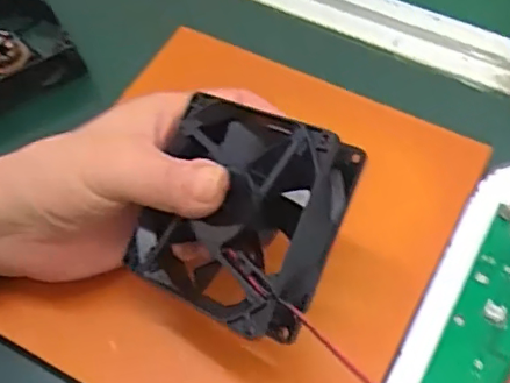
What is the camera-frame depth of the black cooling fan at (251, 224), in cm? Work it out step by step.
Edges: (315, 125), (235, 332)
Physical size across the view: about 8.8 cm
Apparent size = sqrt((315 - 235)^2 + (332 - 125)^2) = 222 px
Focal length: about 670 px
Depth = focal length * physical size / apparent size = 670 * 8.8 / 222 = 26.6 cm
